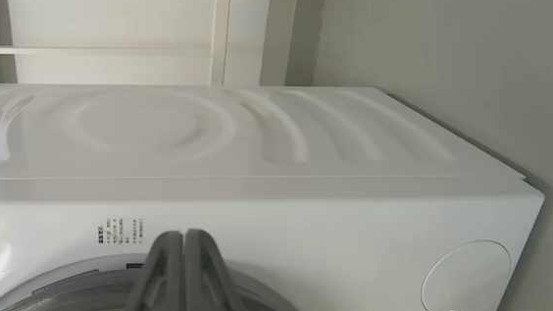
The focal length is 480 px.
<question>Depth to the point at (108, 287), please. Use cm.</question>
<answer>42.3</answer>
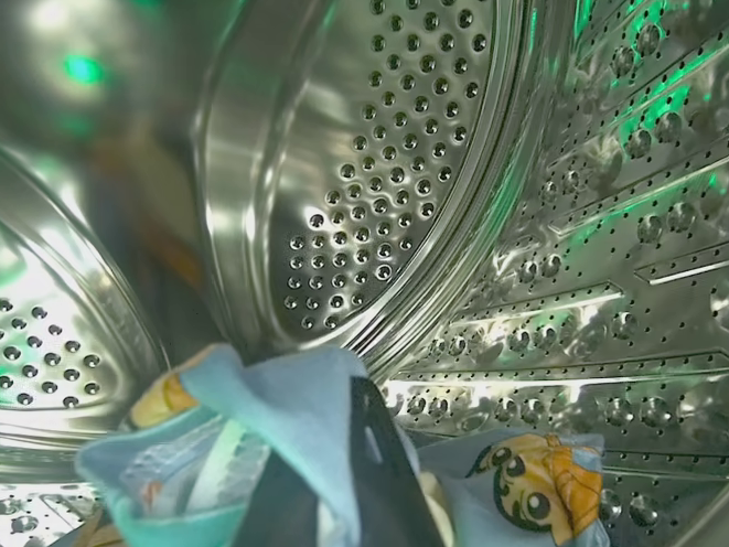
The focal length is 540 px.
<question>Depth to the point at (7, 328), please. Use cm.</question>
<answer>32.0</answer>
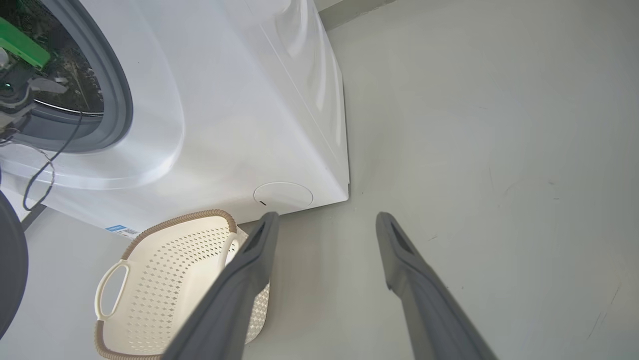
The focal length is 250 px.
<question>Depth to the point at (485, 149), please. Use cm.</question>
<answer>39.2</answer>
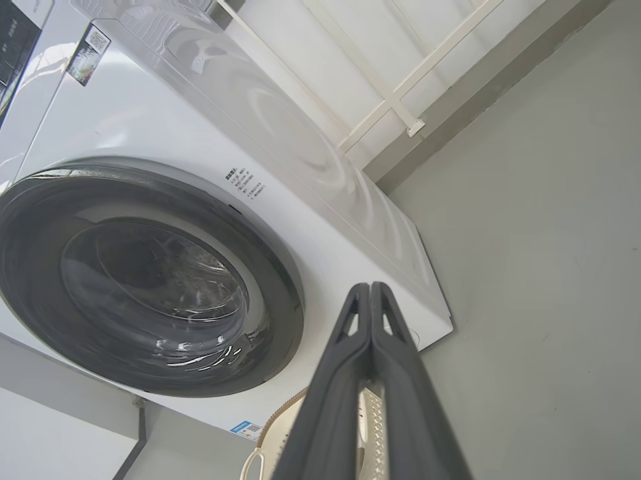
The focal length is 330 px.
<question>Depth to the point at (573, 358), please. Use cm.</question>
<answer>40.6</answer>
